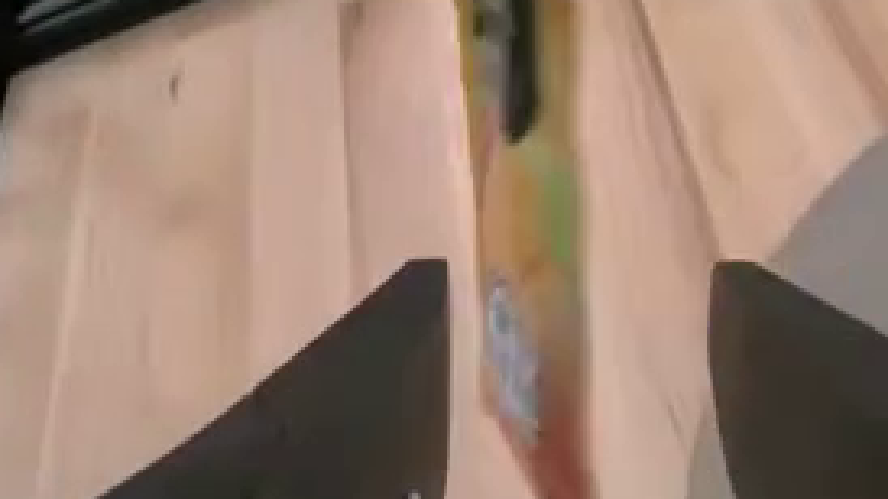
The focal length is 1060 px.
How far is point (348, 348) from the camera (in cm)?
8.1
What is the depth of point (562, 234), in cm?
11.8
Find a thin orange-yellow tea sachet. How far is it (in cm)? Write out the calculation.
Position in the image: (523, 166)
Endpoints: (478, 261), (582, 252)
Apparent span = √((582 − 478)² + (261 − 252)²) = 104 px
Actual span ≈ 1.2 cm
Distance from the camera = focal length × actual span / apparent span = 1060 × 1.2 / 104 = 12.2 cm
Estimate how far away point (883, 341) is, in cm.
8.5
